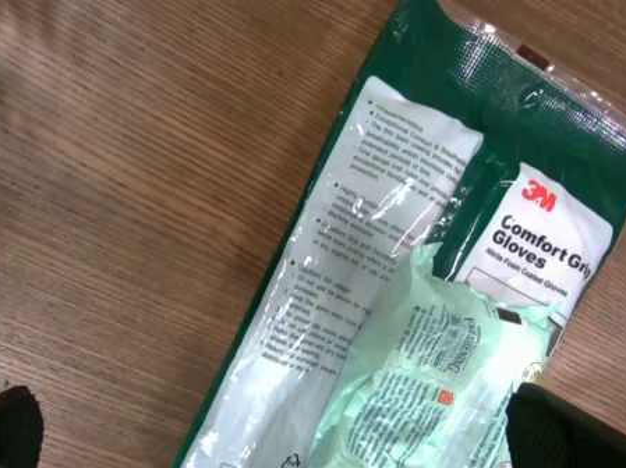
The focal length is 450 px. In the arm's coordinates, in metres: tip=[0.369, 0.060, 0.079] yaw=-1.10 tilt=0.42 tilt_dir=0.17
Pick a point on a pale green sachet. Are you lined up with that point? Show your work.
Pale green sachet: pixel (448, 348)
Going straight down, the gripper lands at: (246, 321)
Offset right in the image: about 0.064 m
Offset up in the image: about -0.001 m
Image right, in the arm's axes = (cos(yaw), sin(yaw)) = (cos(-1.10), sin(-1.10)) = (0.454, -0.891)
Image up, in the arm's axes = (-sin(yaw), cos(yaw)) = (0.891, 0.454)
Move = offset right * image right + offset up * image up = 0.064 * (0.454, -0.891) + (-0.001) * (0.891, 0.454) = (0.028, -0.057) m
New position = tip + move = (0.369, 0.060) + (0.028, -0.057) = (0.397, 0.003) m
Length of the move = sqrt(0.028^2 + (-0.057)^2) = 0.064 m
Lined up (within 0.02 m)? 0.064 >= 0.02, so no
